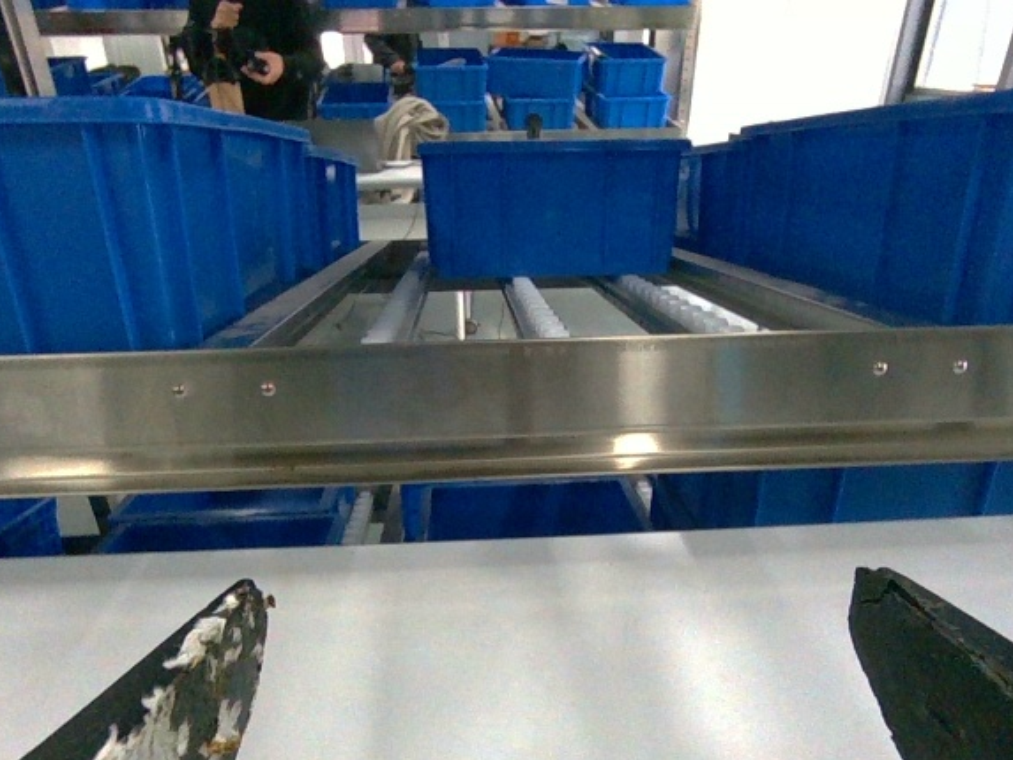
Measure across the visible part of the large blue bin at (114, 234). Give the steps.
Physical size ≈ 15.2 cm
Edge pixels: (114, 98), (114, 349)
Apparent size = 349 − 98 = 251 px
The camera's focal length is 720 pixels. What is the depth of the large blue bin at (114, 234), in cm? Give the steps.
Depth = focal length × physical size / apparent size = 720 × 15.2 / 251 = 43.6 cm
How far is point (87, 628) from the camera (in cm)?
48.9
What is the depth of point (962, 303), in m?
0.519
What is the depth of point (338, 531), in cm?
105.1
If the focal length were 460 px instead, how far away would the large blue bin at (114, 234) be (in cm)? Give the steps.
Depth = focal length × physical size / apparent size = 460 × 15.2 / 251 = 27.9 cm
